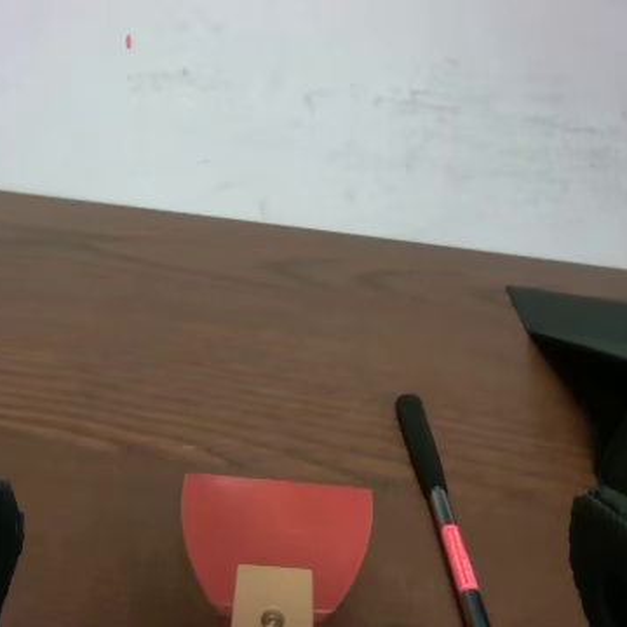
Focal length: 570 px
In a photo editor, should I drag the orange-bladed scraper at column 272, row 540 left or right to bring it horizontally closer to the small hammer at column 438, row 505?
right
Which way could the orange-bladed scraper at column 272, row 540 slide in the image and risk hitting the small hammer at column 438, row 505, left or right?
right
